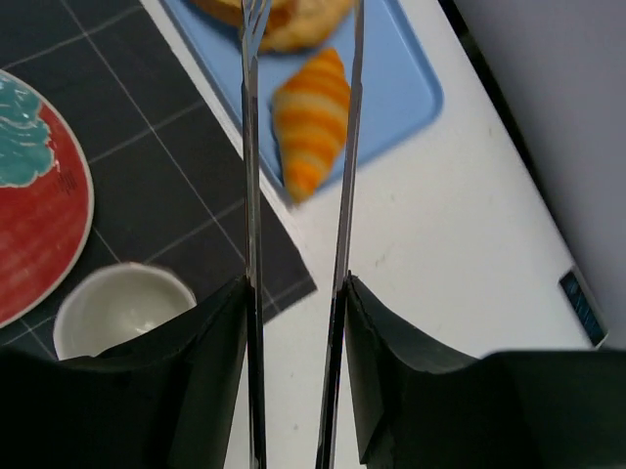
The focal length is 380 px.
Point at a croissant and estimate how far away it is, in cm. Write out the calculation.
Location: (311, 103)
Edges: (309, 60), (315, 189)
Apparent span = sqrt((315 - 309)**2 + (189 - 60)**2) = 129 px
Real span ~ 12.3 cm
Depth = focal length * real span / apparent span = 380 * 12.3 / 129 = 36.2 cm
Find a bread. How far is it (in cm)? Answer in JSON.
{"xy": [316, 19], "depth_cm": 34.8}
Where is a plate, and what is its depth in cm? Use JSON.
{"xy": [46, 186], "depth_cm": 30.5}
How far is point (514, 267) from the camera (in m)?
0.463
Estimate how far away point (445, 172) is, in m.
0.437
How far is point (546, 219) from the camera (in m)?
0.479
